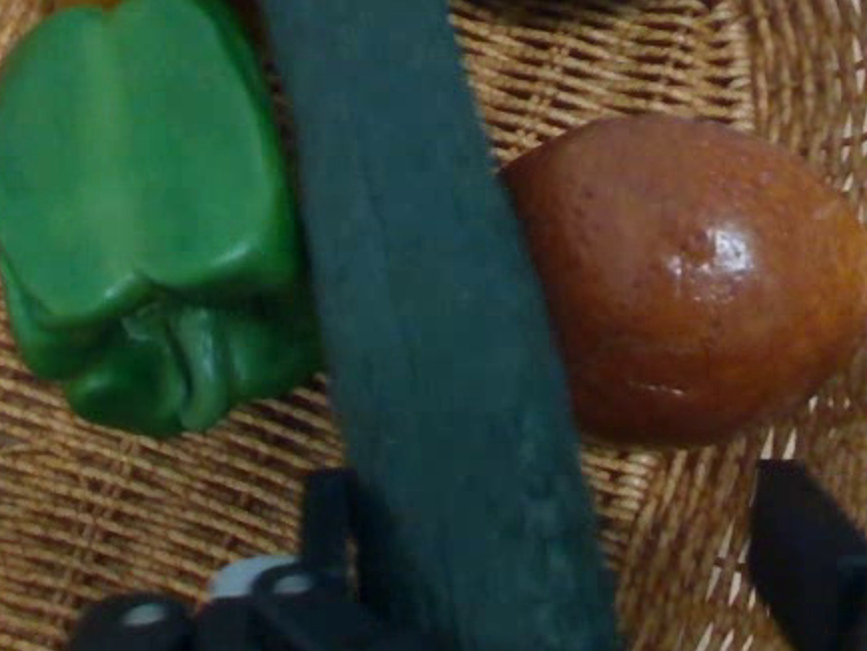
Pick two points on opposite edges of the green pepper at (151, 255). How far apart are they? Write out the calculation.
Real size ≈ 8.9 cm
Edges: (95, 8), (191, 430)
Apparent size = √((191 − 95)² + (430 − 8)²) = 433 px
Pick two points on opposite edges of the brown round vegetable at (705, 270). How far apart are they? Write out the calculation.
Real size ≈ 6.0 cm
Edges: (659, 115), (751, 425)
Apparent size = √((751 − 659)² + (425 − 115)²) = 323 px
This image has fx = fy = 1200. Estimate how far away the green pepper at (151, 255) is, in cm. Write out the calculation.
Depth = focal length × real size / apparent size = 1200 × 8.9 / 433 = 24.7 cm
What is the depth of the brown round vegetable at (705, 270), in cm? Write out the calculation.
Depth = focal length × real size / apparent size = 1200 × 6.0 / 323 = 22.3 cm
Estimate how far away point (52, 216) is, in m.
0.230
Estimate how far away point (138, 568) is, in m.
0.267
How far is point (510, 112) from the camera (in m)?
0.301
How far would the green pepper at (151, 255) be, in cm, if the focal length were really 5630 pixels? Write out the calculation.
Depth = focal length × real size / apparent size = 5630 × 8.9 / 433 = 115.7 cm
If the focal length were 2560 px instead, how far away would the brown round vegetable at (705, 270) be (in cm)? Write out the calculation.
Depth = focal length × real size / apparent size = 2560 × 6.0 / 323 = 47.6 cm
